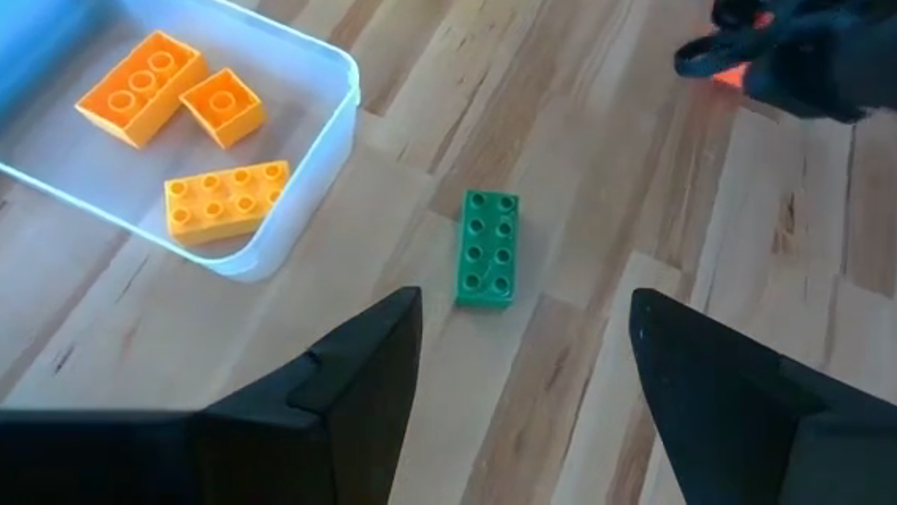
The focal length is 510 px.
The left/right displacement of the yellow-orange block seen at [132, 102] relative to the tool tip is twenty-one centimetres left.
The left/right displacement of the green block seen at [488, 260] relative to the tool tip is one centimetre left.
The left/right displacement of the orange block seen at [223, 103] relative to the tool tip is seventeen centimetres left.
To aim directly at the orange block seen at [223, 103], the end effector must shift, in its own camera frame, up.
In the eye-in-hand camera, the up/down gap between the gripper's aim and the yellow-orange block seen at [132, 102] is two centimetres up.
